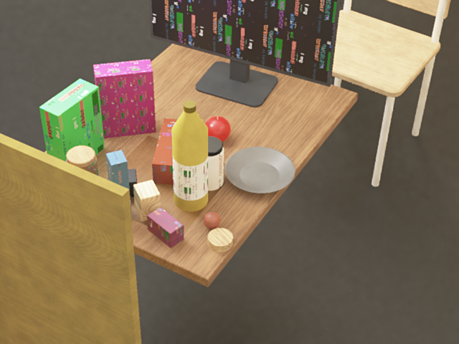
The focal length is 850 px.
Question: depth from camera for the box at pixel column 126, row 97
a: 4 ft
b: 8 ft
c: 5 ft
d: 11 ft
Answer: b

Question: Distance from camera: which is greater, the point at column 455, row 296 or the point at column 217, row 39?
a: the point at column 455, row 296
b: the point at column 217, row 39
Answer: a

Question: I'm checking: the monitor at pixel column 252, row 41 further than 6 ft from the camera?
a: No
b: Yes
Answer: b

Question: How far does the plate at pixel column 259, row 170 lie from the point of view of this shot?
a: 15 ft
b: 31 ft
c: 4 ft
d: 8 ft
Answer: d

